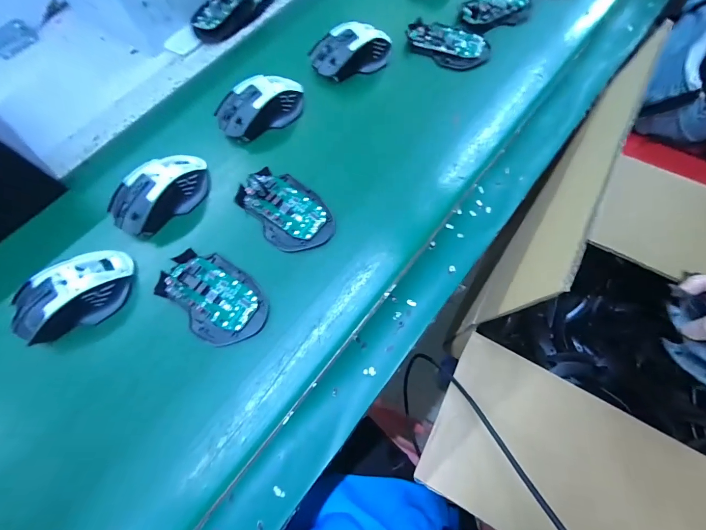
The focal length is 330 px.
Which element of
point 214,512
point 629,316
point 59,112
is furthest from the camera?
point 629,316

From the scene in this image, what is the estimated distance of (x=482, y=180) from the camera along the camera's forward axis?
1.236 ft

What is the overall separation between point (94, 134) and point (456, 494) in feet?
1.964

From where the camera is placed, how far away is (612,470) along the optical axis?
345 mm

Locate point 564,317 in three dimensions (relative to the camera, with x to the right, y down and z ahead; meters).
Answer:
(0.343, 0.085, 0.535)

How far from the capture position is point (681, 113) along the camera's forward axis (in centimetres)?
64.4

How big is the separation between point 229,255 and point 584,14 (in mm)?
587

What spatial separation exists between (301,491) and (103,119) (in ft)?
1.658

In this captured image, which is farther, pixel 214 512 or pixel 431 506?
pixel 431 506

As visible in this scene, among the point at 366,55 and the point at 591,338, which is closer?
the point at 366,55

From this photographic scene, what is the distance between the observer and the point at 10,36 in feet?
1.563

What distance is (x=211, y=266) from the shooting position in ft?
1.120

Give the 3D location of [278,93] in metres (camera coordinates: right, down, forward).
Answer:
(-0.088, -0.203, 0.391)

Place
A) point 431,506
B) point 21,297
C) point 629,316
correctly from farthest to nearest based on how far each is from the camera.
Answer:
1. point 629,316
2. point 431,506
3. point 21,297

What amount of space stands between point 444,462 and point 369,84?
0.459 metres

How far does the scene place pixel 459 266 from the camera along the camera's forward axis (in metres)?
0.338

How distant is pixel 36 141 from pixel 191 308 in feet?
1.131

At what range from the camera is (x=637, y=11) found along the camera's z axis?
1.526 ft

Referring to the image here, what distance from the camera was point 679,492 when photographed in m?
0.334

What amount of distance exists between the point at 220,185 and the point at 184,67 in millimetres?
221

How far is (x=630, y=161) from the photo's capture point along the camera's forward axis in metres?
0.474

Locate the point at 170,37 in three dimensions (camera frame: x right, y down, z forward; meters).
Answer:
(-0.264, -0.328, 0.477)

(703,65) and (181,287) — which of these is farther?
(703,65)
